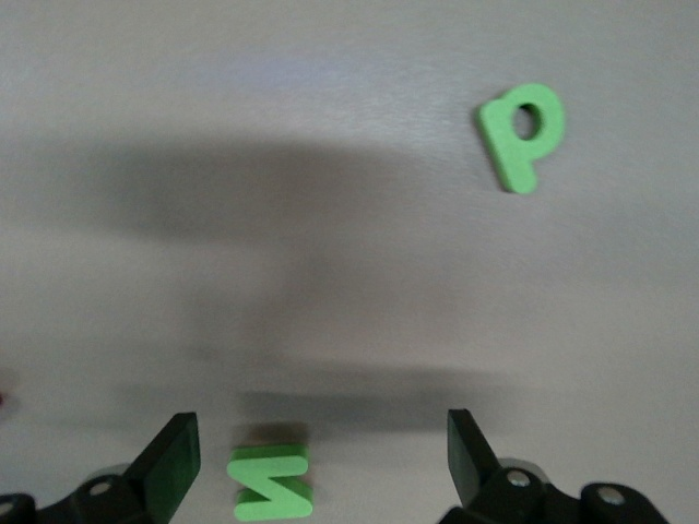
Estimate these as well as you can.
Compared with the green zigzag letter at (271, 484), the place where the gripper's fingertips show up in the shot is higher.
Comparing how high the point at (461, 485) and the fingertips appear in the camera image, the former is lower.
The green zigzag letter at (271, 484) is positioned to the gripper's left.
